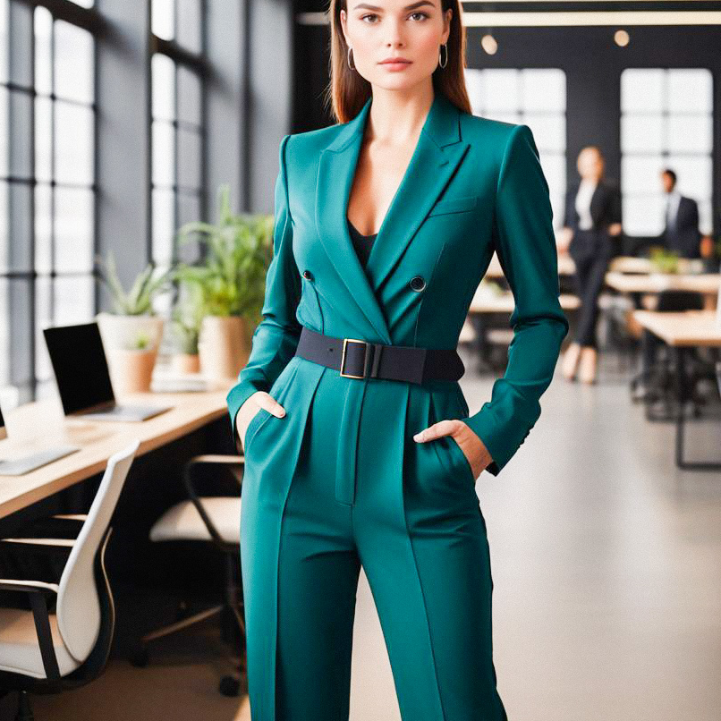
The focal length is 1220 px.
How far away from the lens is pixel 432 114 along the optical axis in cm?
187

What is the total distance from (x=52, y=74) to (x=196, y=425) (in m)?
2.42

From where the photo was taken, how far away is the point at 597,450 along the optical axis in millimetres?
7876

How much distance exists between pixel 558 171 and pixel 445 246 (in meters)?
15.2

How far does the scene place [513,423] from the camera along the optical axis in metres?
1.83

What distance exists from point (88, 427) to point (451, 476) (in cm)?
247

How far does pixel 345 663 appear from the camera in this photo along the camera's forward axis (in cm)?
187

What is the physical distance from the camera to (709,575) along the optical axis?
5.03 metres

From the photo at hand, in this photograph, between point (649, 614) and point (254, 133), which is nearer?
point (649, 614)

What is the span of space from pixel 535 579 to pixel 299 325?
3.18 m

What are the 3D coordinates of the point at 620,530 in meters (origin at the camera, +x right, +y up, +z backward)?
(1.24, -0.81, -5.79)

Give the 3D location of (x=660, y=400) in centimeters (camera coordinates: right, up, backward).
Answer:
(249, -33, -1009)

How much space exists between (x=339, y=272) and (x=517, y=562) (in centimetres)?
367

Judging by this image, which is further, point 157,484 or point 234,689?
point 157,484

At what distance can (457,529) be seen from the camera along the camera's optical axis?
1771 millimetres

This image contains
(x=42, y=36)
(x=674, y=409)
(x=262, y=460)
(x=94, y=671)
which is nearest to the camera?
(x=262, y=460)

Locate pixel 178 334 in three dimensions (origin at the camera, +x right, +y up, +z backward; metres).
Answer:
(-0.81, 0.12, -5.43)

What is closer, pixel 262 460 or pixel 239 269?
pixel 262 460

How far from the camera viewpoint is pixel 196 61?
8.95m

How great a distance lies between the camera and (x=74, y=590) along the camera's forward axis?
278 cm

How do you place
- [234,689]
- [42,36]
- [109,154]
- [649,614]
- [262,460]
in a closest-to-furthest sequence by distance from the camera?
[262,460], [234,689], [649,614], [42,36], [109,154]

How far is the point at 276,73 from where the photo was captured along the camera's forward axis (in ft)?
36.3

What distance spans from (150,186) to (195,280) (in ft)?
5.37
